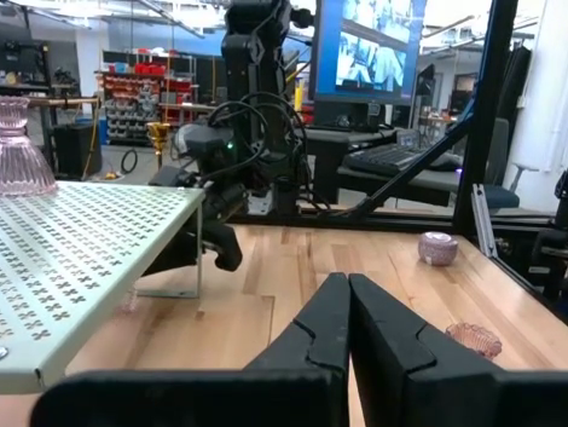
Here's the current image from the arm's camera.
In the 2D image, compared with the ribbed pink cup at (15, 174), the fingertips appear lower.
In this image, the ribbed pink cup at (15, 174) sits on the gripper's left.
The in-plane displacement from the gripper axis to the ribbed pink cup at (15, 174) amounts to 26.7 cm to the left and 2.1 cm down.
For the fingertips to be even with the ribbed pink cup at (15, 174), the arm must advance 22.9 cm.
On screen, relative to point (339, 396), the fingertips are higher.
